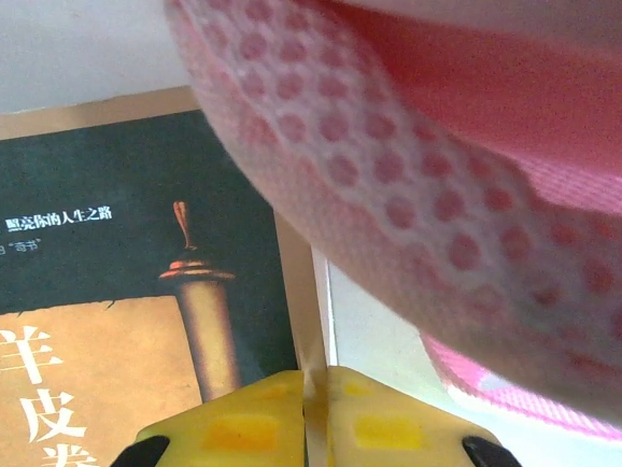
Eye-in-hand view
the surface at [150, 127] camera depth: 79mm
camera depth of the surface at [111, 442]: 101mm
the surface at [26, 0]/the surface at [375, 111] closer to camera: the surface at [375, 111]
